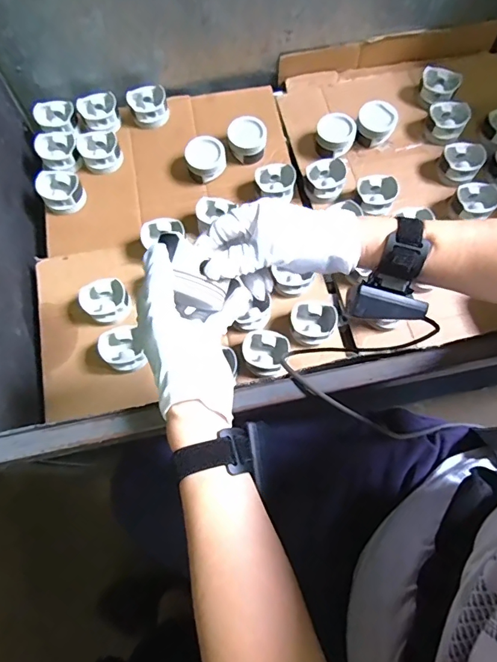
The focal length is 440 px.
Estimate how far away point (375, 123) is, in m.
0.863
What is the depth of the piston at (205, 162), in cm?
86.9
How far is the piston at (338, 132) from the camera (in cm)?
88.1
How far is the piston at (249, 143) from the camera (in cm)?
88.5
